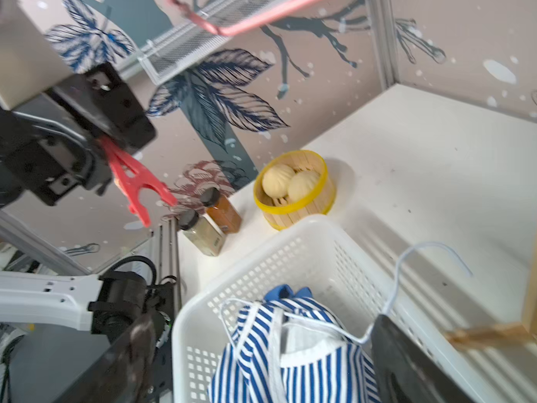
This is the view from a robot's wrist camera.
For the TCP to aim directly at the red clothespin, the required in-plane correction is 72 mm left and 20 mm up.
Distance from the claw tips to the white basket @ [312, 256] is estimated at 316 mm.
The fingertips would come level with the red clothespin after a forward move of 77 mm.
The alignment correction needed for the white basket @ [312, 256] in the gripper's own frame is 76 mm right and 187 mm down.
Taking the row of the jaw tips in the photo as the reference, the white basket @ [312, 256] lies above it.
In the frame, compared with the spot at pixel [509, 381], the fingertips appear higher.
